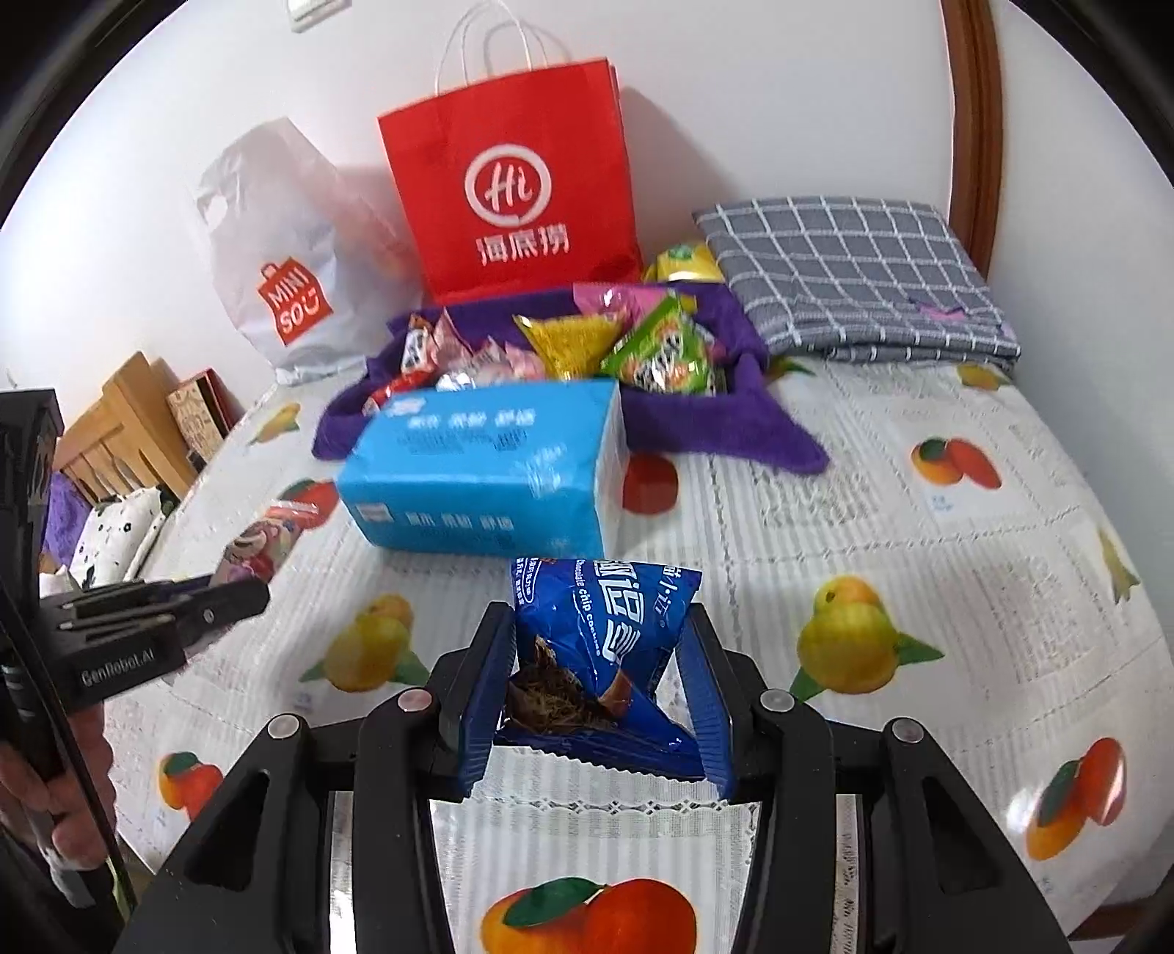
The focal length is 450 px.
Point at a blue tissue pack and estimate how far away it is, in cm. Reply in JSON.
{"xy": [507, 468], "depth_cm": 20.8}
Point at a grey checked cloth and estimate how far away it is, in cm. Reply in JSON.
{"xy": [845, 279], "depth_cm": 36.7}
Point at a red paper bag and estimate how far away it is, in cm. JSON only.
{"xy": [511, 170], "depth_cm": 33.4}
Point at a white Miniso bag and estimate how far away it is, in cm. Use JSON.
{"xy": [312, 276], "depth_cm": 37.2}
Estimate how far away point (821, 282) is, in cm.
36.5
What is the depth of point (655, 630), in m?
0.106
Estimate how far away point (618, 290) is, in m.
0.337
